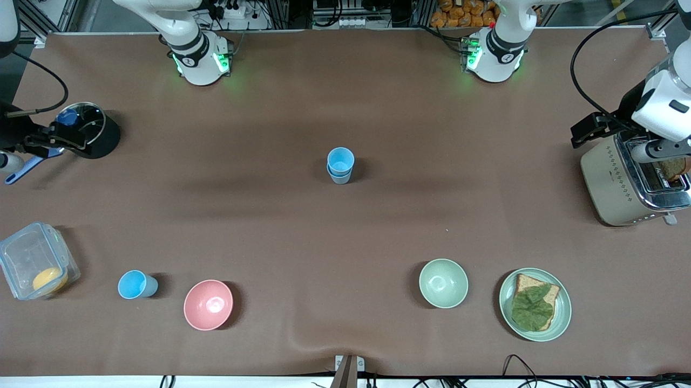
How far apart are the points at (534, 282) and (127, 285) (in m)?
1.137
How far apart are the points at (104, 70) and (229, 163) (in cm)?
62.6
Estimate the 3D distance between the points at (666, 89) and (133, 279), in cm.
120.6
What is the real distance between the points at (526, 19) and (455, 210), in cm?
58.7
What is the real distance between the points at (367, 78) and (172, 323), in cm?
99.8
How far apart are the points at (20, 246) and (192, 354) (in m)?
0.642
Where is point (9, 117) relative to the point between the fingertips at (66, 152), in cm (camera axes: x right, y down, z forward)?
2.5, -3.9, -14.7
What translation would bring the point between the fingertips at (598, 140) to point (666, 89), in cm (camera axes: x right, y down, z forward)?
-5.9, -3.5, -20.4
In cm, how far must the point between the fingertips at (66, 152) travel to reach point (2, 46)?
29.0
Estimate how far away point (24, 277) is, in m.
1.055
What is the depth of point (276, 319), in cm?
100.2
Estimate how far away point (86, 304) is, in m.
1.026
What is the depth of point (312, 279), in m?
1.038
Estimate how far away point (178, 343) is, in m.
0.983
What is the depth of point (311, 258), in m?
1.056
